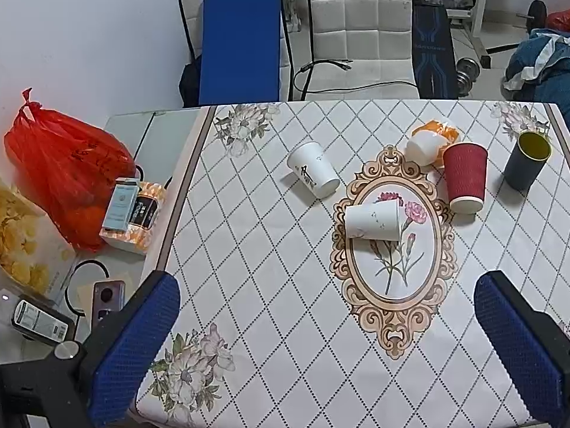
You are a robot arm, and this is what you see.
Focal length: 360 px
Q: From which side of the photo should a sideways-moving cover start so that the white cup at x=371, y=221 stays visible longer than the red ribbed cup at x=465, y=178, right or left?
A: Right
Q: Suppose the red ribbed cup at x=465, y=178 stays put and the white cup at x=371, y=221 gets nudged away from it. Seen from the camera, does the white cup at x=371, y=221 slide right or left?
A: Left
